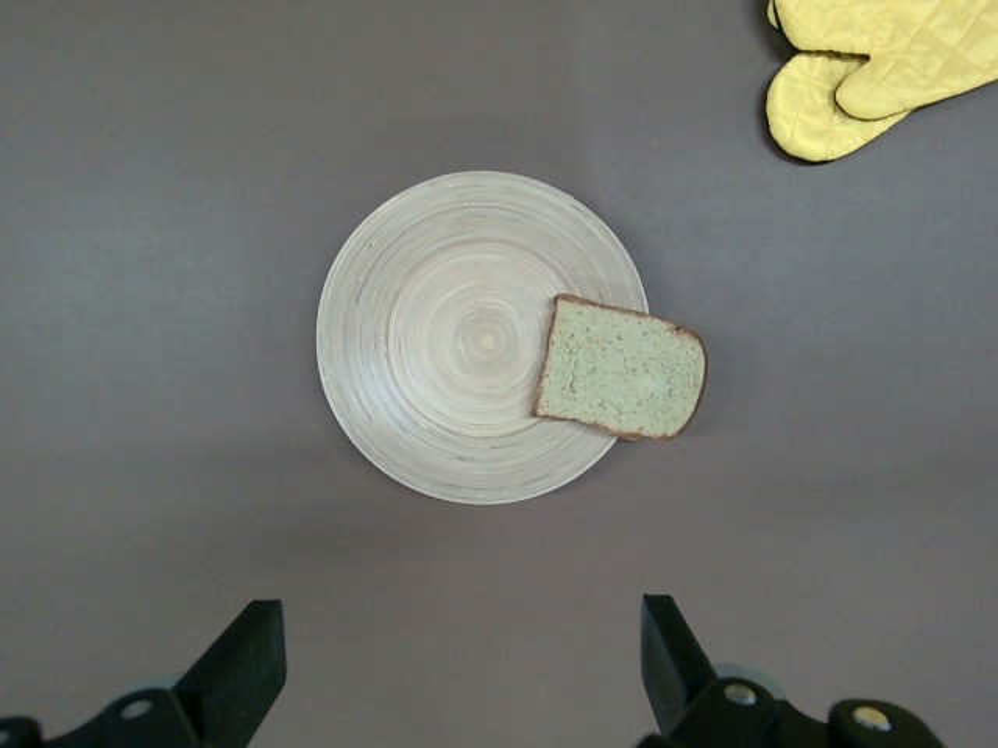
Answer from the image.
Question: 200 millimeters wide hole, the bread at pixel 621,373 pass or not
Answer: Yes

Question: What is the direct line distance between the bread at pixel 621,373 and the yellow quilted oven mitt at pixel 930,50?
Answer: 394 millimeters

